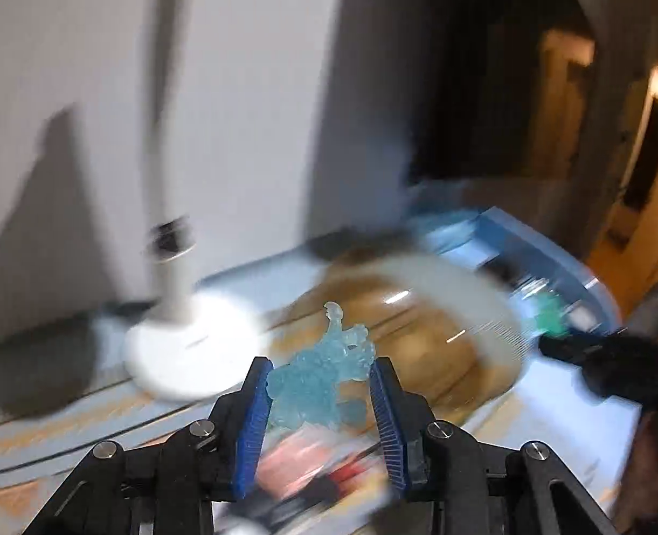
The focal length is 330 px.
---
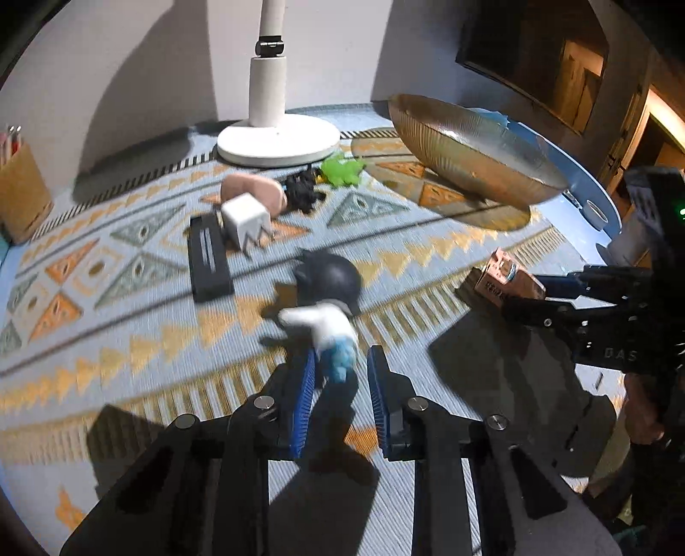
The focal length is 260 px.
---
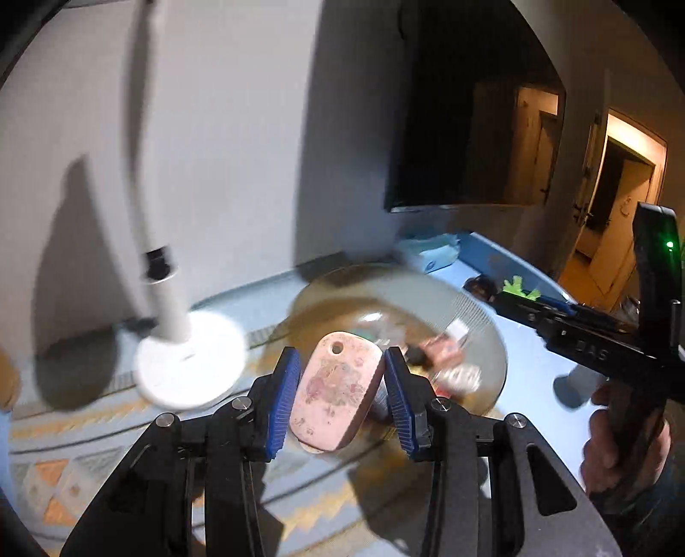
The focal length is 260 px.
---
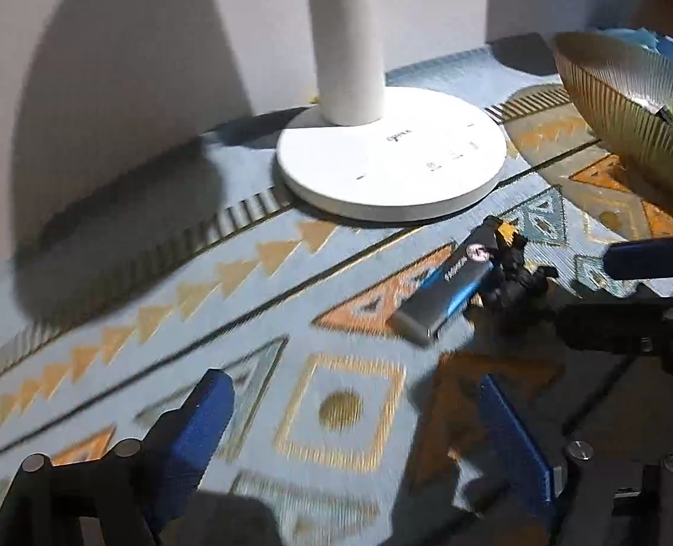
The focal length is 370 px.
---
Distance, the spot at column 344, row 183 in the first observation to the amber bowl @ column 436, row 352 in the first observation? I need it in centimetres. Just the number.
27.8

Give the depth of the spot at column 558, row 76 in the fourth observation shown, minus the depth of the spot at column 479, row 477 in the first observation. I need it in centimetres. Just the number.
26.8

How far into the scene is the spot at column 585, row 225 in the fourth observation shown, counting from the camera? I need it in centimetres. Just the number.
18.4

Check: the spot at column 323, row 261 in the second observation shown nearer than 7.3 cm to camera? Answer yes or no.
No.

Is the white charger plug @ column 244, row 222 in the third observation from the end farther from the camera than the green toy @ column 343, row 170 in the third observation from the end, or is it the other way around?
green toy

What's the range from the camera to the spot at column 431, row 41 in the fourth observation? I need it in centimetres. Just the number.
30.1

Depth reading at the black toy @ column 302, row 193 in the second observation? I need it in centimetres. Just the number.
20.3

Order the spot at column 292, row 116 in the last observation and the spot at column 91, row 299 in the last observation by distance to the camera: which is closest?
spot at column 91, row 299 in the last observation

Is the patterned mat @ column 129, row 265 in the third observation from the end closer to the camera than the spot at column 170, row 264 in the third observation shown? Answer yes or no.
Yes.

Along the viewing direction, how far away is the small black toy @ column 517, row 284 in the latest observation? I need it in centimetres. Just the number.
14.4

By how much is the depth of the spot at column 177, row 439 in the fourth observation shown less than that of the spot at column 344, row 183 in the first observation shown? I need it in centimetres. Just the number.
41.4

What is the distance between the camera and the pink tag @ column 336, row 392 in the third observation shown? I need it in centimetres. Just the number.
11.2

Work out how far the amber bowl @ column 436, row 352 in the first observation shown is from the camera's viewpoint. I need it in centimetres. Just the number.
40.3

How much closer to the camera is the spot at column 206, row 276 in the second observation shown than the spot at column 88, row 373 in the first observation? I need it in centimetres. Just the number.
13.6

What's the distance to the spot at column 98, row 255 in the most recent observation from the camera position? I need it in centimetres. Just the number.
22.2

